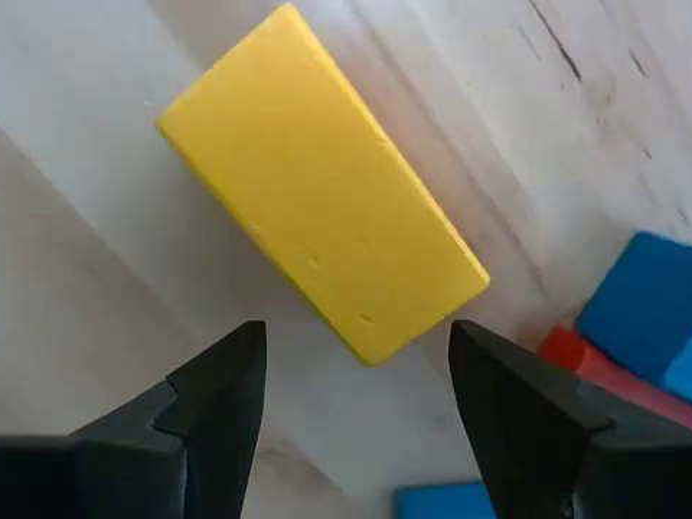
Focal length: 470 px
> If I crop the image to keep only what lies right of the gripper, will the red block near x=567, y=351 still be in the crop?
yes
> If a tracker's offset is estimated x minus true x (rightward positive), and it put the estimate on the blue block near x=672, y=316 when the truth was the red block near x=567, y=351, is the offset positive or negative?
positive
